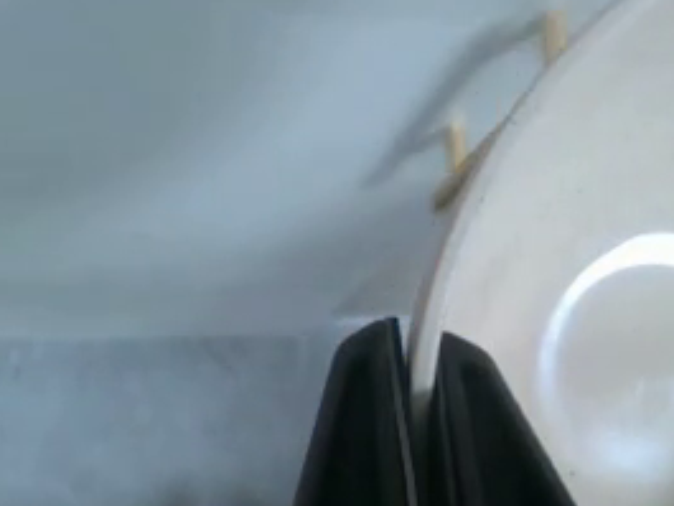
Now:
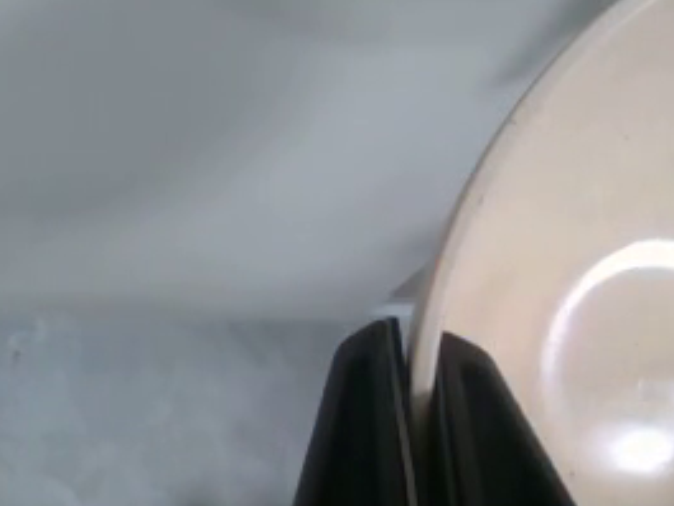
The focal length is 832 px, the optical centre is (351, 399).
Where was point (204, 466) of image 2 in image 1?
[184, 460]
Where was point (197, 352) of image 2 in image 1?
[175, 360]
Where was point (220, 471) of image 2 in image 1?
[197, 464]
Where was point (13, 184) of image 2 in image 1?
[2, 257]
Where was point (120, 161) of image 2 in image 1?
[84, 241]
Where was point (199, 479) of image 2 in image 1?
[180, 471]
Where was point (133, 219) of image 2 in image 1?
[101, 274]
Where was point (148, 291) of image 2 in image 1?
[124, 317]
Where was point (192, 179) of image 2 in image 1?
[142, 249]
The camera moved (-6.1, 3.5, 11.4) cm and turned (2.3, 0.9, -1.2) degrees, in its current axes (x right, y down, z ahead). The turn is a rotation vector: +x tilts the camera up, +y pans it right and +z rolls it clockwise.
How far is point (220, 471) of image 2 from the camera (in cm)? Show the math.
Same point in image 1: (197, 464)
Lens distortion: small
Without the rotation = (197, 464) rotated by (-2.3, -0.9, 1.2) degrees = (181, 495)
Disparity in x = 181 - 220 = -39 px
Pixels from centre = 181 - 351 = -170 px
Depth = (focal length · move right - pixels from centre · move ahead) / disparity = (832 · (-6.1) - (-170) · 11.4) / (-39) = (-5075.2 - (-1938)) / (-39) = -3137.2 / (-39) = 80.4 cm
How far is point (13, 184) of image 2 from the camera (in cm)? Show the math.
Same point in image 1: (2, 257)
Lens distortion: small
Without the rotation = (2, 257) rotated by (-2.3, -0.9, 1.2) degrees = (-9, 283)
Disparity in y = 283 - 184 = 99 px
Pixels from centre = 283 - 399 = -116 px
Depth = (focal length · move down - pixels from centre · move ahead) / disparity = (832 · 3.5 - (-116) · 11.4) / 99 = (2912 - (-1322.4)) / 99 = 4234.4 / 99 = 42.8 cm
